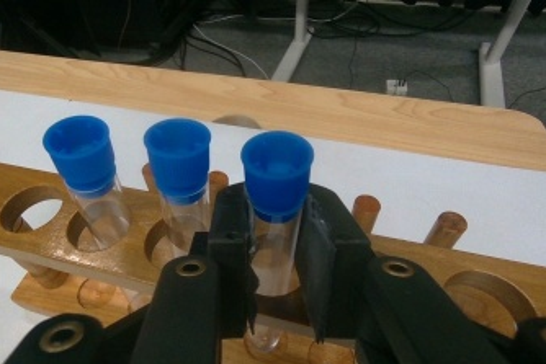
A crop window starts centred on the image; to move it farther from the blue-capped tube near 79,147, should it slide left or right?
right
Rotate the picture 90 degrees clockwise. Does the blue-capped tube end up above or below the blue cap near 278,150?
above
